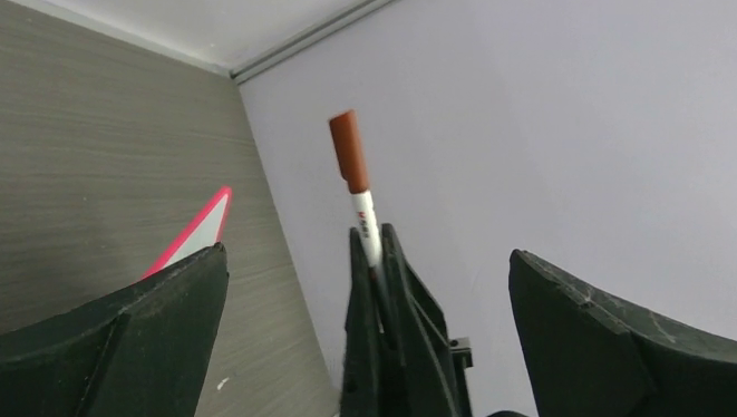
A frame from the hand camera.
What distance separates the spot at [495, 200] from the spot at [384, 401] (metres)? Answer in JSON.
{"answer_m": 0.671}
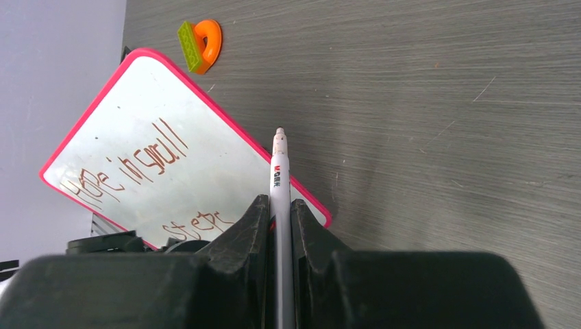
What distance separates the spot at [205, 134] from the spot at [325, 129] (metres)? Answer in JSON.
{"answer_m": 0.167}
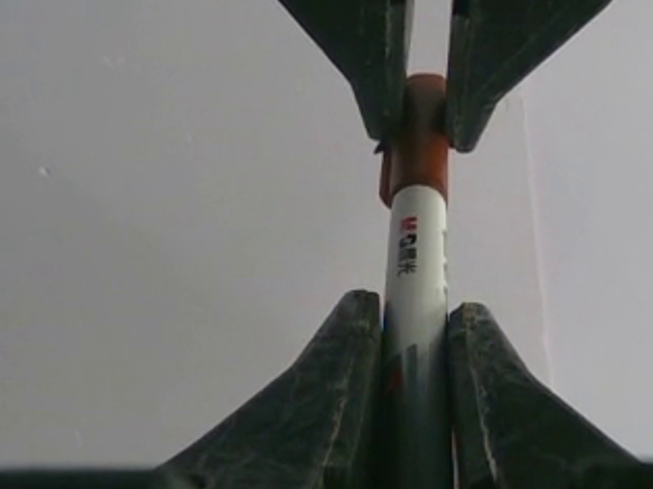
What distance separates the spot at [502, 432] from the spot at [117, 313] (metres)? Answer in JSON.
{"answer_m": 0.622}
